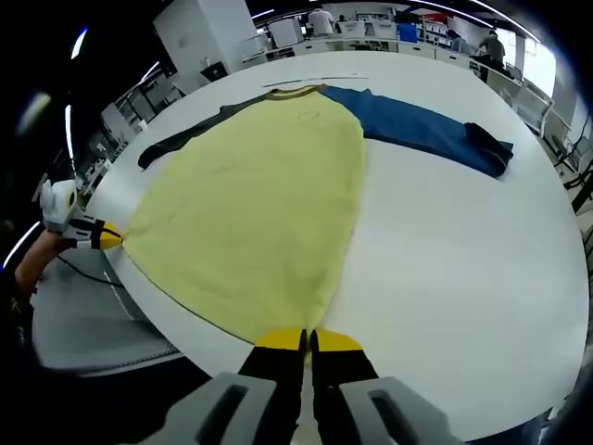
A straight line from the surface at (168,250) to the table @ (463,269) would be 291mm long.
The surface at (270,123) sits 266mm from the camera.
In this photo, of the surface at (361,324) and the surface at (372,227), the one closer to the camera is the surface at (361,324).
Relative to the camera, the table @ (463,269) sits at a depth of 112mm.
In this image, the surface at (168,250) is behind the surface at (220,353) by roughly 63mm.
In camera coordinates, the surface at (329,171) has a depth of 185mm.
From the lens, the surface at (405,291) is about 118mm away.
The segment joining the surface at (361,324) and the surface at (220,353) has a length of 109mm.
